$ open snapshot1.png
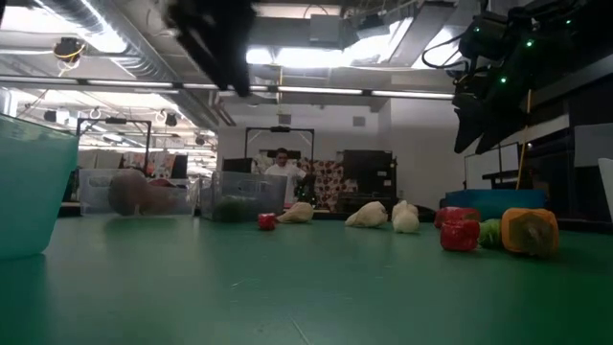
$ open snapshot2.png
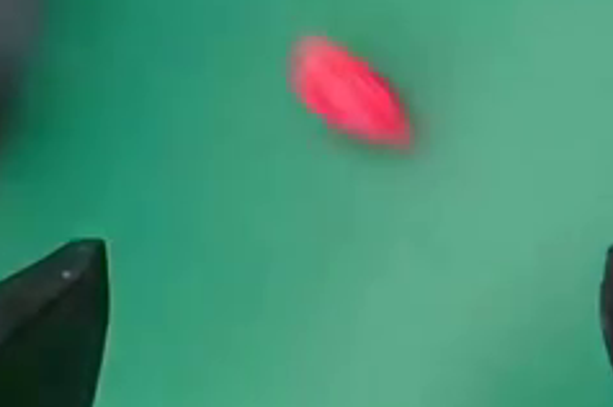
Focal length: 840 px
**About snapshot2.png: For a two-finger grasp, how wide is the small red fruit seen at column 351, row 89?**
2.2 cm.

